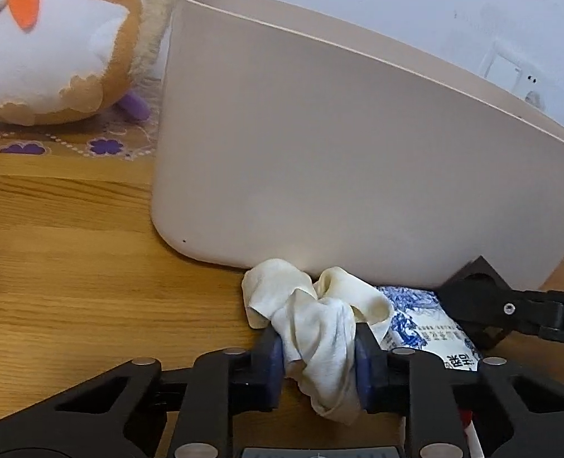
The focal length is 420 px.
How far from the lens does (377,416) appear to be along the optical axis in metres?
0.155

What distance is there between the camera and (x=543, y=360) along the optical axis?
0.707ft

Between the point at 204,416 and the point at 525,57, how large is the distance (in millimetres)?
707

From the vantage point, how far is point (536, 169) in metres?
0.176

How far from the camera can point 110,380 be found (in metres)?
0.087

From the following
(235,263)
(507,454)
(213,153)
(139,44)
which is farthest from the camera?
(139,44)

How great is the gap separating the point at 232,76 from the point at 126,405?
4.40 inches

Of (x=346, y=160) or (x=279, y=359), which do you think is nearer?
(x=279, y=359)

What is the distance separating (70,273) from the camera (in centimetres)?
17.3

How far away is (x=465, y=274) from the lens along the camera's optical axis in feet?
0.660

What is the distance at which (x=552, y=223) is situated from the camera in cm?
20.8

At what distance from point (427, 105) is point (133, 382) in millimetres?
137

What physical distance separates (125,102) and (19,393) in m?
0.260

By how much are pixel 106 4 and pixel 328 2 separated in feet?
0.954

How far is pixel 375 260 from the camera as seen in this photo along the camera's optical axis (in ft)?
0.670

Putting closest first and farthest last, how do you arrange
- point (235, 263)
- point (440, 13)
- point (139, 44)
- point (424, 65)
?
point (235, 263) < point (139, 44) < point (424, 65) < point (440, 13)

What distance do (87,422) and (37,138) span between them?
0.256 m

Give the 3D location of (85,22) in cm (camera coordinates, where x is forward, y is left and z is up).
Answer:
(21.8, 12.6, 12.8)

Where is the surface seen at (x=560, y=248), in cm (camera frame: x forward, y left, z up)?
(23.0, -18.3, -1.3)

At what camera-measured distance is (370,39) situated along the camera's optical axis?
326mm

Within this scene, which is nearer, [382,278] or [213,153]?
[213,153]

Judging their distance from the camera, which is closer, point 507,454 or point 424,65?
point 507,454

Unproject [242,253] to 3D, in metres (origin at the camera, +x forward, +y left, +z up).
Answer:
(0.195, 0.018, -0.011)
